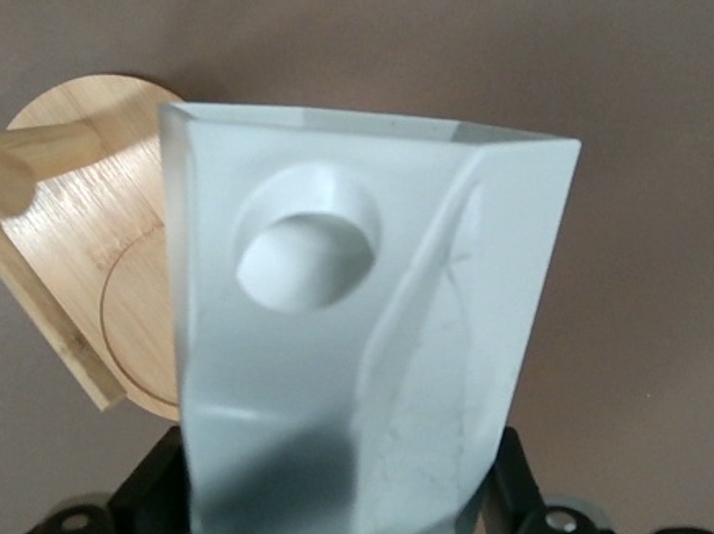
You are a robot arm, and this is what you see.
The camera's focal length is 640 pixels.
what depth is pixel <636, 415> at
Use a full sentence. From the lens, pixel <636, 415> is about 17.1 inches away.
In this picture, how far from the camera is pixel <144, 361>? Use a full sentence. Along the camera's viewing axis, pixel <144, 361> is 15.1 inches out.
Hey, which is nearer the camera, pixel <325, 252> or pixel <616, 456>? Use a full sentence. When pixel <325, 252> and pixel <616, 456> are compared by distance to the camera, the closer is pixel <325, 252>.
